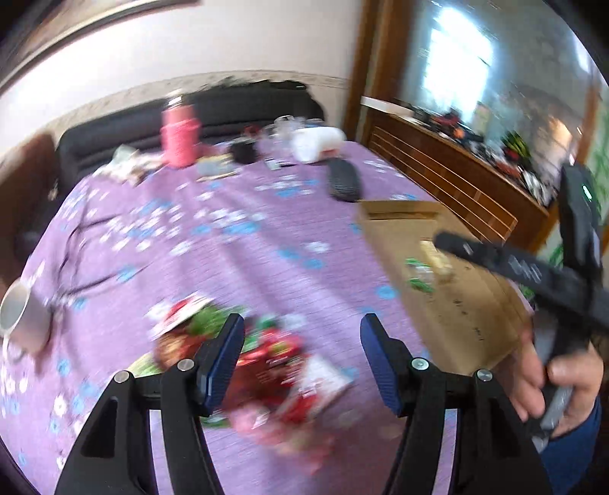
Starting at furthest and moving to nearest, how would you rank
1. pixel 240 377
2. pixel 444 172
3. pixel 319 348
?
pixel 444 172, pixel 319 348, pixel 240 377

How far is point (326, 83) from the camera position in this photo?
4.830 ft

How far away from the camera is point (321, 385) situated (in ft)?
0.540

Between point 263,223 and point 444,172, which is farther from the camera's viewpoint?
point 444,172

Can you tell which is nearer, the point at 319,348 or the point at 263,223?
the point at 319,348

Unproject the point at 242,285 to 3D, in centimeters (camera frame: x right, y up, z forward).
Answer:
(-6.9, -3.4, 26.1)

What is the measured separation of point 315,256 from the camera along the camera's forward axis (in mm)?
310

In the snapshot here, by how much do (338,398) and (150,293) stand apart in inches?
9.35

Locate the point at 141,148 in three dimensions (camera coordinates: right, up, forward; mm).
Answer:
(-956, 636, 1032)

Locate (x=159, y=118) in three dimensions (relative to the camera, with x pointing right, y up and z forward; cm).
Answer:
(-85.1, 81.2, 101.5)

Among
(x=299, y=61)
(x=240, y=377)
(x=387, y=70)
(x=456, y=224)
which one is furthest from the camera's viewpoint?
(x=299, y=61)

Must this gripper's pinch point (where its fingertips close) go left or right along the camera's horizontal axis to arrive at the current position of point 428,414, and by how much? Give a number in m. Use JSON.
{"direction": "right", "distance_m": 0.037}

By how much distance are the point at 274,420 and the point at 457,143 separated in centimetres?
117.9

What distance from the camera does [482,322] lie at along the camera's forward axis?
253mm

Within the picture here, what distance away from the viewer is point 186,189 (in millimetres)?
400

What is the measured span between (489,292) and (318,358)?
1.056ft

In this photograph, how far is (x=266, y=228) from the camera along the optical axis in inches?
13.19

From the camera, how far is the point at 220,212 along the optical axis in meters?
0.350

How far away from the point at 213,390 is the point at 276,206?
33.8 centimetres

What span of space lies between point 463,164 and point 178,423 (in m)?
1.123

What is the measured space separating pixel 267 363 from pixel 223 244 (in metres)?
0.179

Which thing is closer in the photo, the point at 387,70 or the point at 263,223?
the point at 263,223

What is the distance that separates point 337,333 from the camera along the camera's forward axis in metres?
0.235

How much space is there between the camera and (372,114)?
1.251m

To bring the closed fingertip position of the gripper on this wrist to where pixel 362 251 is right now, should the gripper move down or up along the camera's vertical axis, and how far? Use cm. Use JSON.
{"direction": "up", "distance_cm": 4.2}

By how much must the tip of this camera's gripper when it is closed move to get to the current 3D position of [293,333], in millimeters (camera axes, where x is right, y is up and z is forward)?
(-10, -43, 99)

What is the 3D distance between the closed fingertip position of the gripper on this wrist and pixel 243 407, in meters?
0.100
